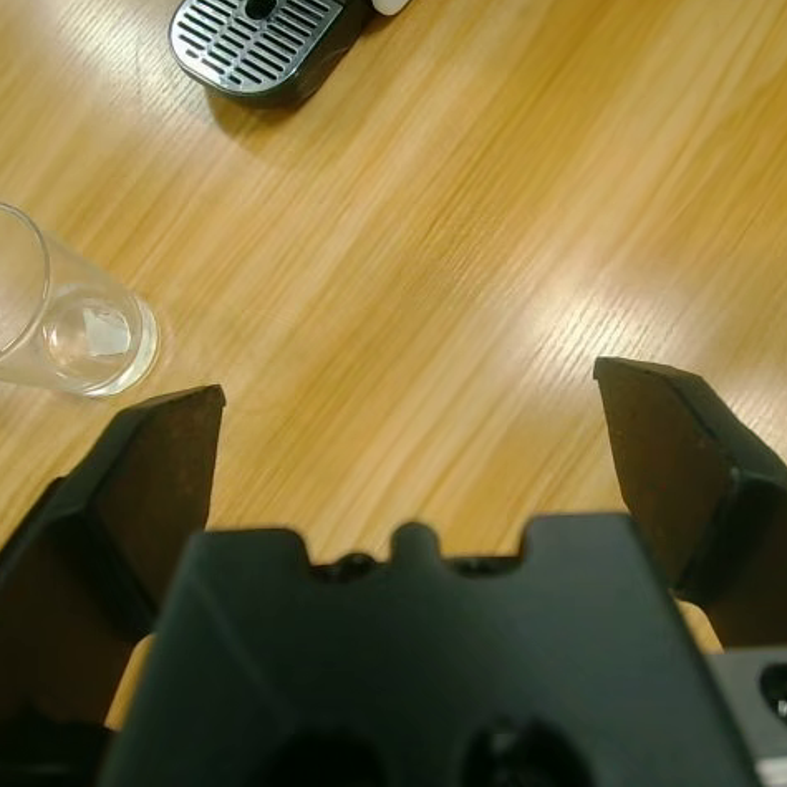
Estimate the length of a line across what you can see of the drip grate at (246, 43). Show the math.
Actual size ≈ 8.2 cm
Endpoints: (171, 43), (317, 43)
Size in the image = 317 - 171 = 146 px
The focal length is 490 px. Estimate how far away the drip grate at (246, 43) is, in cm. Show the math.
Distance from the camera = focal length * actual size / size in the image = 490 * 8.2 / 146 = 27.5 cm
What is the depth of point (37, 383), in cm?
23.1
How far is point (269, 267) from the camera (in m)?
0.276
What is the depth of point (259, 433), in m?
0.266
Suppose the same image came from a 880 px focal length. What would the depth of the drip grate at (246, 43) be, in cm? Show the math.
Distance from the camera = focal length * actual size / size in the image = 880 * 8.2 / 146 = 49.4 cm
